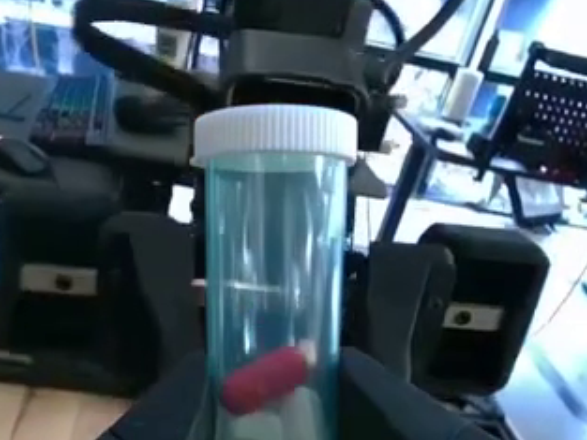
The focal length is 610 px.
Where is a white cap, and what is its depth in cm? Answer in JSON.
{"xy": [310, 130], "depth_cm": 10.1}
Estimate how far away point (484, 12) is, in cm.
337.5
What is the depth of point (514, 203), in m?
3.679
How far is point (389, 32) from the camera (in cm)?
25.8
